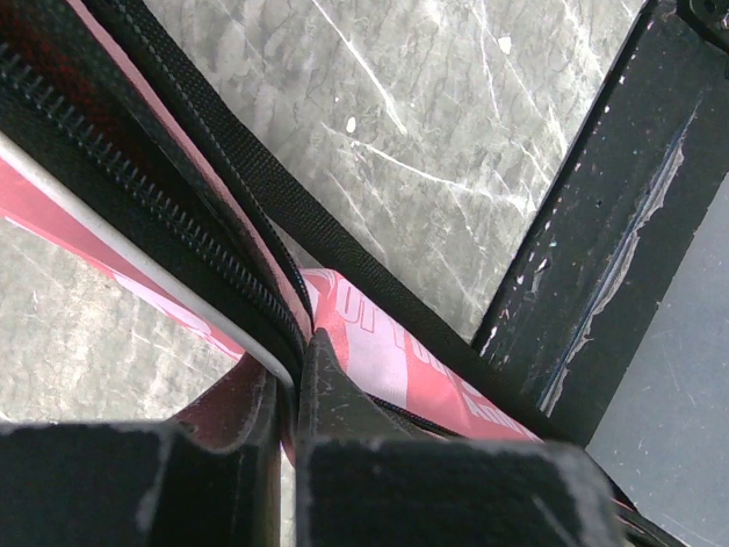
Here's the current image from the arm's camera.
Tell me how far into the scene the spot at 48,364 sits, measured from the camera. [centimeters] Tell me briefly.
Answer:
The depth of the spot at 48,364 is 23.7 cm.
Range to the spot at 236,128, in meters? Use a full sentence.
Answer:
The camera sees the spot at 236,128 at a depth of 0.246 m.
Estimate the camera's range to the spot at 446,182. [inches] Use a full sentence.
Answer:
Measured from the camera, the spot at 446,182 is 11.8 in away.
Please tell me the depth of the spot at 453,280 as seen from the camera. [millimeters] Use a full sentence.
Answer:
From where the picture was taken, the spot at 453,280 is about 314 mm away.
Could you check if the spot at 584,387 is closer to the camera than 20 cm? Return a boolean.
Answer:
False
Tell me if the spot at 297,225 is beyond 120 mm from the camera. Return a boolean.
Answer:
True
